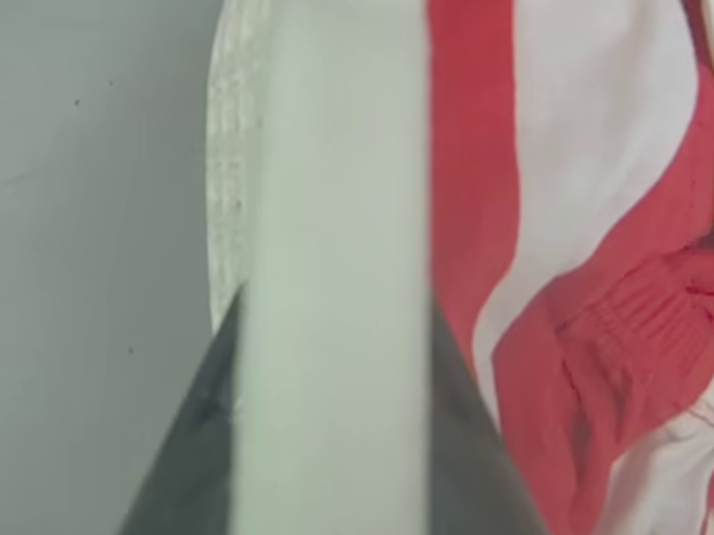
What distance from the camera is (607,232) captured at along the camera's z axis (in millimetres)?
188

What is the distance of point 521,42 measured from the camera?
168mm

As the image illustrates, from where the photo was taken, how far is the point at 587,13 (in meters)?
0.171

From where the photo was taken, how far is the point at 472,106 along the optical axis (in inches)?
6.50

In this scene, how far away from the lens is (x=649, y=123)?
0.177m
